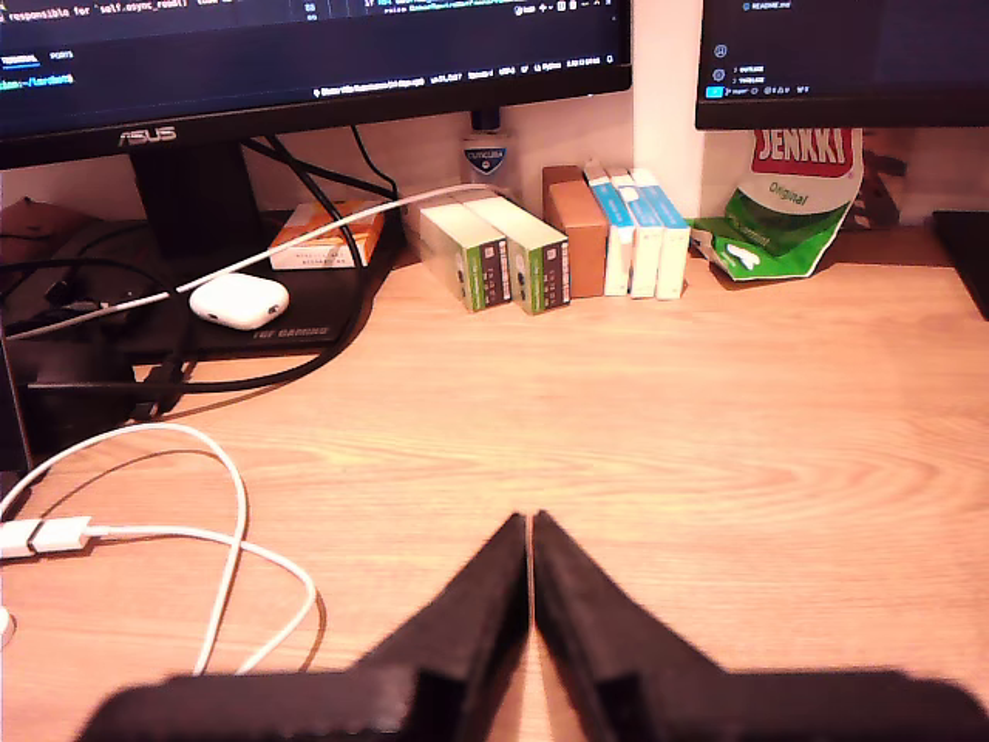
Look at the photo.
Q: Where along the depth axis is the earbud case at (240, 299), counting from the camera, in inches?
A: About 18 inches.
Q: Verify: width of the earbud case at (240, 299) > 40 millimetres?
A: Yes
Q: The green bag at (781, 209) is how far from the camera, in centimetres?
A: Maybe 54 centimetres.
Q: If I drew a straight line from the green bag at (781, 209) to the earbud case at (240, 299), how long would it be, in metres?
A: 0.40 metres or so.
